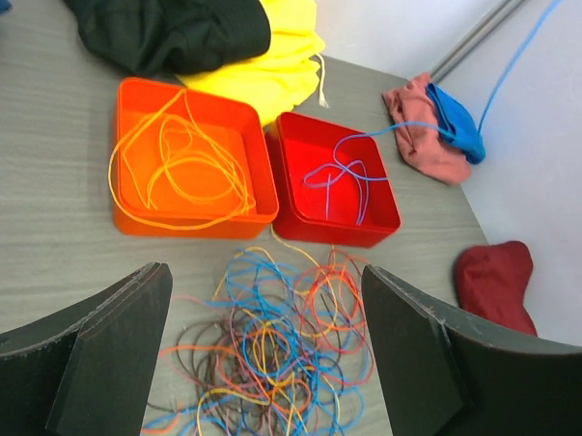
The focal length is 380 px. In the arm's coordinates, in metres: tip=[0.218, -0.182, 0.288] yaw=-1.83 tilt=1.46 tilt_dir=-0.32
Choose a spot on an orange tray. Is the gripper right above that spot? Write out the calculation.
Orange tray: pixel (229, 122)
Where the gripper would land: (134, 389)
Gap right in the image: about 0.060 m
Gap up in the image: about 0.362 m
Image right, in the arm's axes = (cos(yaw), sin(yaw)) = (cos(-1.83), sin(-1.83)) = (-0.256, -0.967)
Image up, in the arm's axes = (-sin(yaw), cos(yaw)) = (0.967, -0.256)
Move = gap right * image right + gap up * image up = 0.060 * (-0.256, -0.967) + 0.362 * (0.967, -0.256) = (0.335, -0.151) m
Target = tip + move = (0.218, -0.182) + (0.335, -0.151) = (0.553, -0.333) m
Distance to move = sqrt(0.335^2 + (-0.151)^2) = 0.367 m
Lined up (within 0.02 m)? 0.367 >= 0.02, so no
